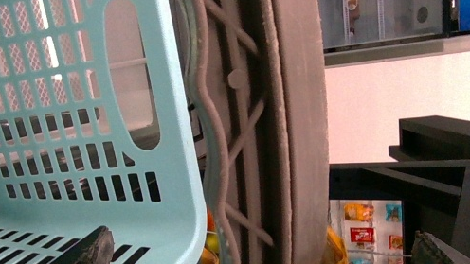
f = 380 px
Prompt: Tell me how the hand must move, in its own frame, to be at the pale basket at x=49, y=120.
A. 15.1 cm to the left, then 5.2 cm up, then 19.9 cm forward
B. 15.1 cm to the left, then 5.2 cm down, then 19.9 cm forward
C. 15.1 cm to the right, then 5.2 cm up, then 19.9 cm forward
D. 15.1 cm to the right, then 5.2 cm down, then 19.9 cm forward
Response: B.

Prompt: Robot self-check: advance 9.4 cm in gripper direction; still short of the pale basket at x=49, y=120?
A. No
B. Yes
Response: B.

